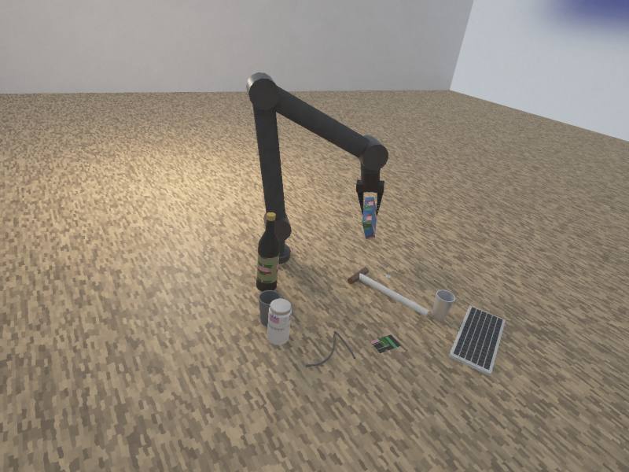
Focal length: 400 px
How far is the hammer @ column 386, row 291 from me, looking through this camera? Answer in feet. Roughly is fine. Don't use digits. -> Five feet.
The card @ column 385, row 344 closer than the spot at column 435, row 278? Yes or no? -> Yes.
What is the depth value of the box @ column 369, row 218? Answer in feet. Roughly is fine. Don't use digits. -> Five feet.
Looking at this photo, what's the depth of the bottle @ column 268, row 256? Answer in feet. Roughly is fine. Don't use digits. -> Five feet.
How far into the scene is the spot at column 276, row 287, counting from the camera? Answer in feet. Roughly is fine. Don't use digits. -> Five feet.
